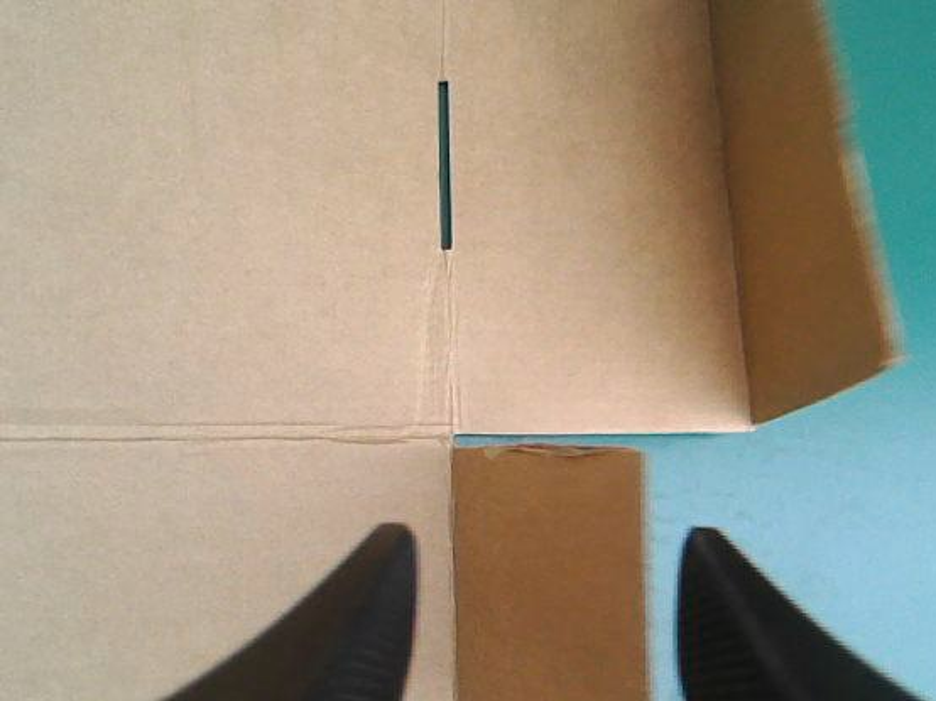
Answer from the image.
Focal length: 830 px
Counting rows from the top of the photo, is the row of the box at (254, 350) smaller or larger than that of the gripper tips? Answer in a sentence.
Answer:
The row number is smaller for the box at (254, 350).
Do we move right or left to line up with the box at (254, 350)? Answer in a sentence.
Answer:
Horizontally, the box at (254, 350) is offset from the gripper to the left.
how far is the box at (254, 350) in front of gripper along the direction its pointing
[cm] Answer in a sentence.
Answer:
Projected onto the approach axis, the distance from the fingertips to the box at (254, 350) comes to 12.7 cm.
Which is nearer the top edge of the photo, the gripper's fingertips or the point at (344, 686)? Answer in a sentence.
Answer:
The gripper's fingertips are closer to the top edge than the point at (344, 686).
